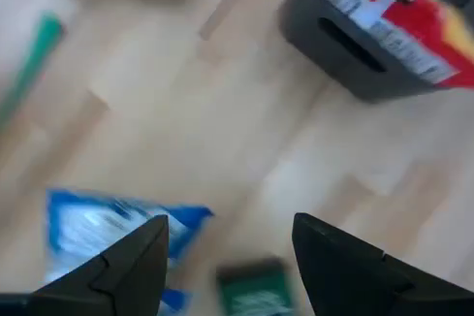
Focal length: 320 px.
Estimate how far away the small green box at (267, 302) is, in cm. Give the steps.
Physical size ≈ 5.4 cm
Endpoints: (223, 310), (293, 298)
Size in the image = √((293 - 223)² + (310 - 298)²) = 71 px
Depth = focal length × physical size / size in the image = 320 × 5.4 / 71 = 24.3 cm
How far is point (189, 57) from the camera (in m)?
0.275
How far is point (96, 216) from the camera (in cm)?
23.5
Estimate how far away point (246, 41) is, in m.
0.276
